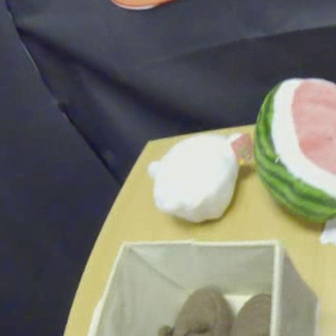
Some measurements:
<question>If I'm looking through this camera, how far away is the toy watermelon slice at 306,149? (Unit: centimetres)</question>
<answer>~42.7 cm</answer>
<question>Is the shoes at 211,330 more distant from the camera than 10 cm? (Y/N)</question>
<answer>Y</answer>
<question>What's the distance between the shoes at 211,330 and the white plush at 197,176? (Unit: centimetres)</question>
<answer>~26.2 cm</answer>
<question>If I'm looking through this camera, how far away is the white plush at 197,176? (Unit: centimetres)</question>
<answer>~52.9 cm</answer>
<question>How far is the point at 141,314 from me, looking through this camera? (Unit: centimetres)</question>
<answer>~37.2 cm</answer>
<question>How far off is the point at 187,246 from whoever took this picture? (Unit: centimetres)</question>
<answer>~35.1 cm</answer>
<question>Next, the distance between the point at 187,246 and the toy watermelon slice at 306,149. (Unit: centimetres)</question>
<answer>~21.9 cm</answer>
